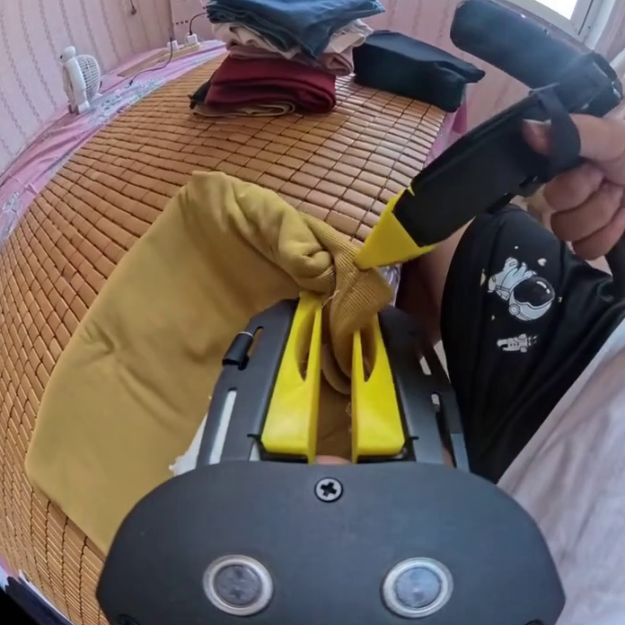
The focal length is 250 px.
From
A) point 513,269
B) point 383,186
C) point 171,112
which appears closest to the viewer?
point 513,269

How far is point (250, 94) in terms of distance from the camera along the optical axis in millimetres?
344

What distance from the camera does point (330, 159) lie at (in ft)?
1.095

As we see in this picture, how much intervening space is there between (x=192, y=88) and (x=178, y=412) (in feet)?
2.486

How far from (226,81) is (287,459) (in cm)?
53.9

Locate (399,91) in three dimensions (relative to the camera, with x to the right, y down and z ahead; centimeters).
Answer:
(18.2, -48.8, 39.9)

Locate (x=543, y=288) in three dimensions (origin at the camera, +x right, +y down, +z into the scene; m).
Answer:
(0.208, -0.017, 0.166)

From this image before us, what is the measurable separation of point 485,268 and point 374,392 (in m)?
0.223

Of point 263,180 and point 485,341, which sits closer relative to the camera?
point 485,341

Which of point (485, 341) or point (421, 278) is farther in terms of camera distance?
point (421, 278)

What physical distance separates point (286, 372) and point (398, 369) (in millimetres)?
38

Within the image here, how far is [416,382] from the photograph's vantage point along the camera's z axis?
0.252 feet

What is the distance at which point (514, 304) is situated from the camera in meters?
0.186

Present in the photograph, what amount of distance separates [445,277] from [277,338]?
252mm

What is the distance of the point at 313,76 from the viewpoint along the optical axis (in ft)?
1.079

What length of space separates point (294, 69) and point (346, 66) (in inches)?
4.28

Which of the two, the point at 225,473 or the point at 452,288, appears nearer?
the point at 225,473

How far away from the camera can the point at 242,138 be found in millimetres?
360

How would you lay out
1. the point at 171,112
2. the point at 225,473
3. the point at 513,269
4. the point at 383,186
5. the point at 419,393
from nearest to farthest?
the point at 225,473, the point at 419,393, the point at 513,269, the point at 383,186, the point at 171,112

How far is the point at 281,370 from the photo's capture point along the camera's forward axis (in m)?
0.083

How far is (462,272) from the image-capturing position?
242 mm

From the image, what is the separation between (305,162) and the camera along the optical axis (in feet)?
1.090

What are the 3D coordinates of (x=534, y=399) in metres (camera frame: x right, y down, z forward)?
(0.177, 0.076, 0.148)
